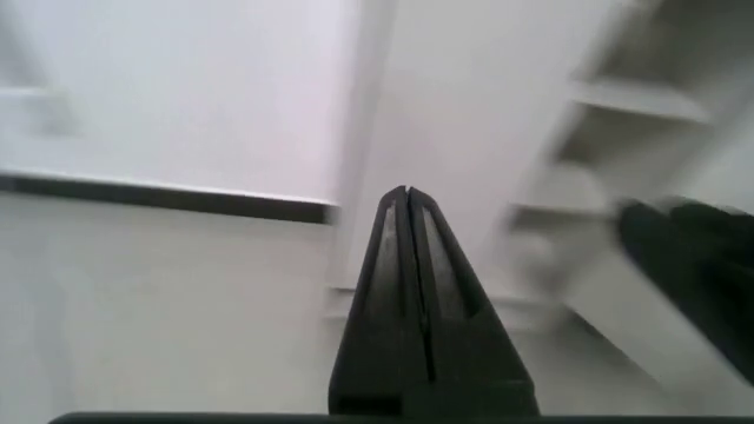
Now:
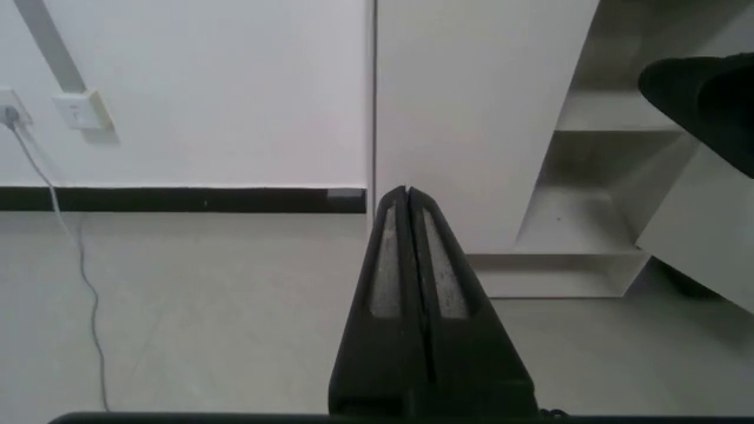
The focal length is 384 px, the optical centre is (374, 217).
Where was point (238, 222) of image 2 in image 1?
[203, 222]
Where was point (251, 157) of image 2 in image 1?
[221, 167]
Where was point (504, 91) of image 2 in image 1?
[461, 189]
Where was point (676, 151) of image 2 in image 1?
[595, 232]
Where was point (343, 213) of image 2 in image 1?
[305, 223]
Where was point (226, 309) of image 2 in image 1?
[189, 314]
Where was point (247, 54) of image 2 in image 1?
[226, 79]
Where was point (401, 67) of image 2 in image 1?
[373, 164]
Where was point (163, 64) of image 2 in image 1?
[136, 75]
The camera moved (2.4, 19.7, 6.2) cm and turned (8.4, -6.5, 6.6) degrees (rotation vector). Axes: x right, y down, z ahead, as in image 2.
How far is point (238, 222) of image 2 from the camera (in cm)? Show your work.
Same point in image 1: (203, 222)
Lens distortion: small
Corrected for the turn = (203, 222) rotated by (-8.4, 6.5, -6.6) degrees = (255, 294)
Shift in y = 294 − 222 = 72 px
Pixels from centre = 294 − 217 = 77 px
Depth = (focal length × move down − pixels from centre × move ahead) / shift = (384 × 19.7 − 77 × 6.2) / 72 = (7564.8 − 477.4) / 72 = 7087.4 / 72 = 98.4 cm
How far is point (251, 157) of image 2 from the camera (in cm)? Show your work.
Same point in image 1: (221, 167)
Lens distortion: small
Corrected for the turn = (221, 167) rotated by (-8.4, 6.5, -6.6) degrees = (269, 239)
Shift in y = 239 − 157 = 82 px
Pixels from centre = 239 − 217 = 22 px
Depth = (focal length × move down − pixels from centre × move ahead) / shift = (384 × 19.7 − 22 × 6.2) / 82 = (7564.8 − 136.4) / 82 = 7428.4 / 82 = 90.6 cm
